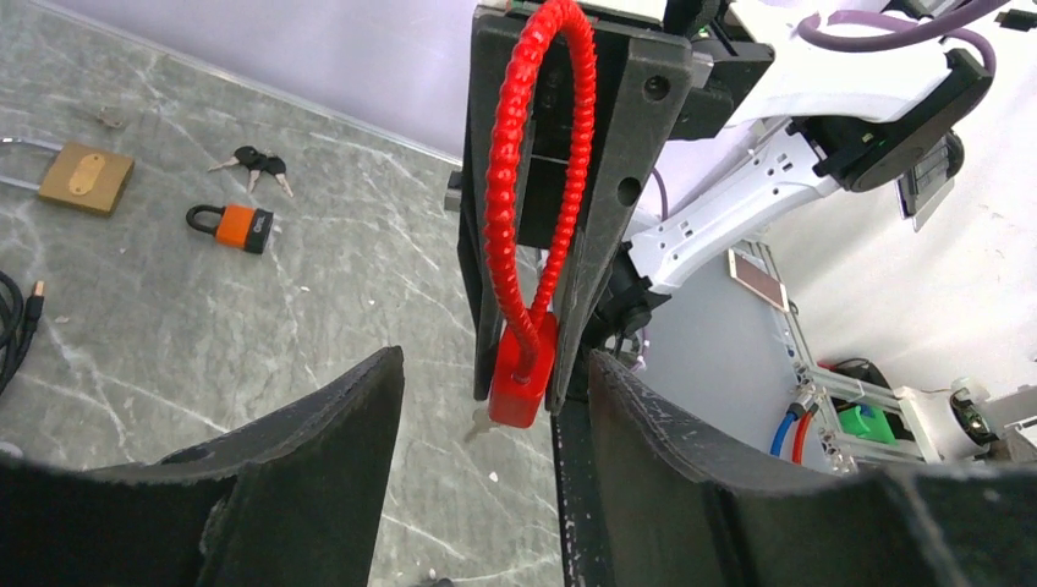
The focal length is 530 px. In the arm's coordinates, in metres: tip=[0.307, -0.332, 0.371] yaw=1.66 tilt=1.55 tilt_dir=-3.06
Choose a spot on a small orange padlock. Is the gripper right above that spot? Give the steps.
Small orange padlock: pixel (242, 229)
Spot straight below the gripper: (297, 572)
Gap right in the picture ≈ -0.127 m
Gap up in the picture ≈ 0.278 m
Picture right, in the arm's axes = (cos(yaw), sin(yaw)) = (cos(1.66), sin(1.66)) = (-0.089, 0.996)
Picture up, in the arm's axes = (-sin(yaw), cos(yaw)) = (-0.996, -0.089)
Move = gap right × picture right + gap up × picture up = -0.127 × (-0.089, 0.996) + 0.278 × (-0.996, -0.089) = (-0.266, -0.151) m
New position = tip + move = (0.307, -0.332) + (-0.266, -0.151) = (0.041, -0.483) m
Distance to move = √((-0.266)² + (-0.151)²) = 0.306 m
Lined up (within 0.02 m)? 0.306 ≥ 0.02, so no
